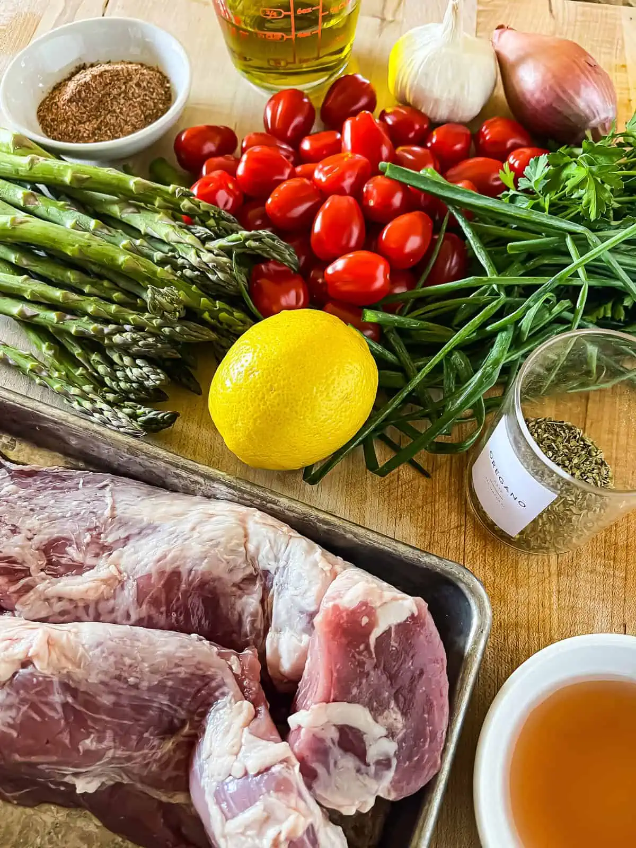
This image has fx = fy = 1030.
Estimate depth: the lemon. Measure in centimetres. ~44.0cm
Looking at the shallot purple skin near column 554, row 86, how wide is it (centimetres)? ~5.3cm
What's the z-distance of the shallot purple skin near column 554, row 86 from the camera (centimetres)? ~55.7cm
In the real world, how wide is the lemon (centimetres)? ~6.4cm
Give me the width of the raw pork tenderloin near column 370, row 696, please. Measure in centimetres. ~5.6cm
